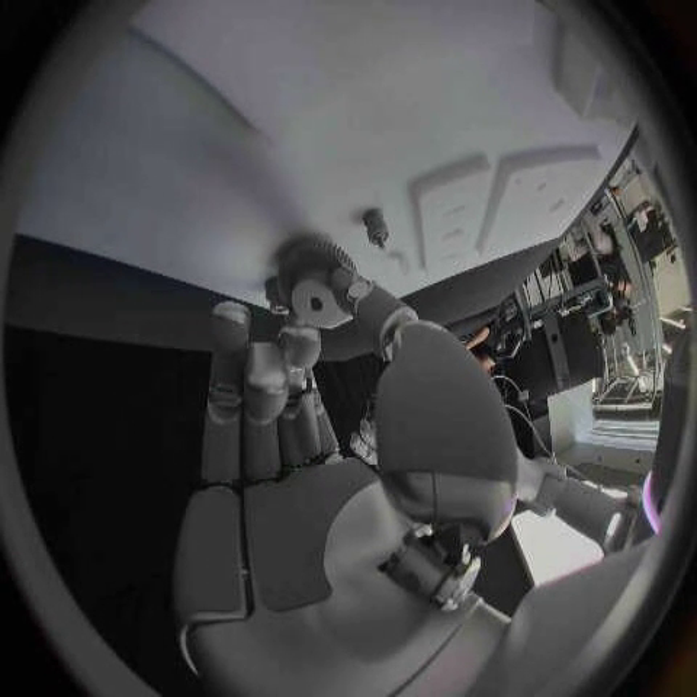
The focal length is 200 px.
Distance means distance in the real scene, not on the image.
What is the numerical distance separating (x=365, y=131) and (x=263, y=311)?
180 mm

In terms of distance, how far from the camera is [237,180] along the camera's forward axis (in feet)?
0.231

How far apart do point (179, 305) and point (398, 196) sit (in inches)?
7.64

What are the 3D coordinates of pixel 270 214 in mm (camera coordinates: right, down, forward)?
(-40, -60, 96)

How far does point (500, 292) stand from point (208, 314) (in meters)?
0.567

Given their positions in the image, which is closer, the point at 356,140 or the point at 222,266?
the point at 356,140

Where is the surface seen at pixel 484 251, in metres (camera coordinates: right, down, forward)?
(0.162, -0.089, 0.181)

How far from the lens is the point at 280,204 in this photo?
0.301ft

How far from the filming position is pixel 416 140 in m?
0.069

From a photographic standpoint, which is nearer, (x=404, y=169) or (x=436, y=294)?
(x=404, y=169)

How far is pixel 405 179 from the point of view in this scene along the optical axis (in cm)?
9.3

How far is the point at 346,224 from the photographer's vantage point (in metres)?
0.119

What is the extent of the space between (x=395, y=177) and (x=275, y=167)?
6.4cm

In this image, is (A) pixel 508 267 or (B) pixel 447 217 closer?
(B) pixel 447 217

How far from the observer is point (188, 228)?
80 millimetres

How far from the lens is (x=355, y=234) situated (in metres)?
0.130

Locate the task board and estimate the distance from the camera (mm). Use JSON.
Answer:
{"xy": [363, 129], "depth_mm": 64}

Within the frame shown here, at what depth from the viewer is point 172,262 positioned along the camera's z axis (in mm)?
94
